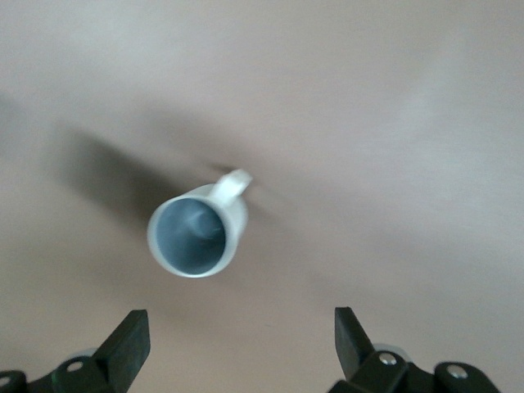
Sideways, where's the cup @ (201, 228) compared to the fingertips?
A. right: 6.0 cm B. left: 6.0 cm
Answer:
B
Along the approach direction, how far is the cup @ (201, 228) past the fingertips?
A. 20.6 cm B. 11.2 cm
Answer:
A
